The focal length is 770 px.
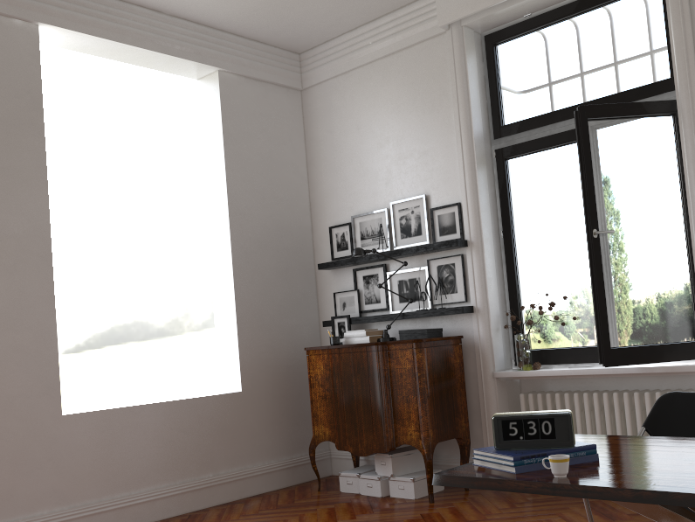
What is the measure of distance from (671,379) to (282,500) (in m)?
3.06

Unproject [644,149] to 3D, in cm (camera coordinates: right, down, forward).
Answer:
(200, -75, 535)

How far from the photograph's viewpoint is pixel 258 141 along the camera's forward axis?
23.0 feet

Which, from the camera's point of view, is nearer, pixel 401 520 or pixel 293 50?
pixel 401 520

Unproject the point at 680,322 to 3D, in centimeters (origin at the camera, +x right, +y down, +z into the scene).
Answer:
(222, 41, 525)

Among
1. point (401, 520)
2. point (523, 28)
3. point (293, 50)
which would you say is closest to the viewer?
point (401, 520)

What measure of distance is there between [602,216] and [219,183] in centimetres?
318

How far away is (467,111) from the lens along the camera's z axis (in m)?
6.24

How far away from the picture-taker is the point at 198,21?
21.5 feet

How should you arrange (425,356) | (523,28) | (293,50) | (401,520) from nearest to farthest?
1. (401,520)
2. (425,356)
3. (523,28)
4. (293,50)

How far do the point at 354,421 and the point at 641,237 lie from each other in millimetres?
2491

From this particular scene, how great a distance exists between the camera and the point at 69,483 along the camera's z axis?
5218mm

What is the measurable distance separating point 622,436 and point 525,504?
238 centimetres

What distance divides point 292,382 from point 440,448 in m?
1.46

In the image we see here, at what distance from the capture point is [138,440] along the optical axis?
567 centimetres

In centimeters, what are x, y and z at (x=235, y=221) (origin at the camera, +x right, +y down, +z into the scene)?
(-97, -34, 667)

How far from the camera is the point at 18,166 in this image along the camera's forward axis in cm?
527

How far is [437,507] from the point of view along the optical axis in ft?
18.0

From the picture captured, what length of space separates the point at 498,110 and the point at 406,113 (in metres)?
0.77

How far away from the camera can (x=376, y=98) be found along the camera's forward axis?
271 inches

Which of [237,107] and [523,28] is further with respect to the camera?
[237,107]

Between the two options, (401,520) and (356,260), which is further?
(356,260)

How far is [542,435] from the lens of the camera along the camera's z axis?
2680 mm
